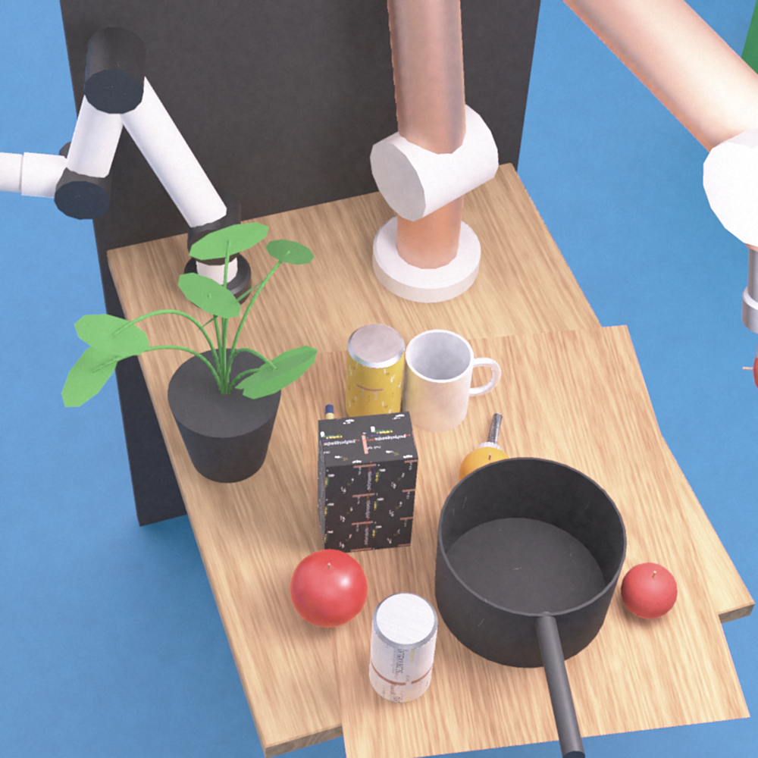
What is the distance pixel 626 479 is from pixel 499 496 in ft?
0.579

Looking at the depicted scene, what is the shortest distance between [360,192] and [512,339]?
1.027 feet

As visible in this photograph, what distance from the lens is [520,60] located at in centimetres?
207.6

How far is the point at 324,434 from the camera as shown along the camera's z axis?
170.4 cm

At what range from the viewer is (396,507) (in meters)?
1.758

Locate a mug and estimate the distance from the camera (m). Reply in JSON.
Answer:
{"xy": [441, 364], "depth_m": 1.944}

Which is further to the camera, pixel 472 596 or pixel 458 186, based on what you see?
pixel 458 186

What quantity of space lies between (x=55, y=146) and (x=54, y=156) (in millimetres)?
1291

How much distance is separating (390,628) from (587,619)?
0.216 meters

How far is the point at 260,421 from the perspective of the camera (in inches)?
70.27

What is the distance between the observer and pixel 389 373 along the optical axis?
6.059ft

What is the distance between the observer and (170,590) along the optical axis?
2.522 metres

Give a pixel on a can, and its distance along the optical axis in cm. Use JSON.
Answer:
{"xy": [374, 371], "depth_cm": 183.7}

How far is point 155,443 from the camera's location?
96.05 inches

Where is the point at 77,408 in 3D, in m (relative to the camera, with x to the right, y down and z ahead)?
(-0.512, 0.050, 2.739)

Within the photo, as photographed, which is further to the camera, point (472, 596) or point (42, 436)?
point (42, 436)

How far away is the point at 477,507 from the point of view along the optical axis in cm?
180.8

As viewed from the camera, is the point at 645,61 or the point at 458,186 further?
the point at 458,186

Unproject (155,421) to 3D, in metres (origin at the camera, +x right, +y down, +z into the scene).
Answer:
(-0.333, 0.063, 2.397)
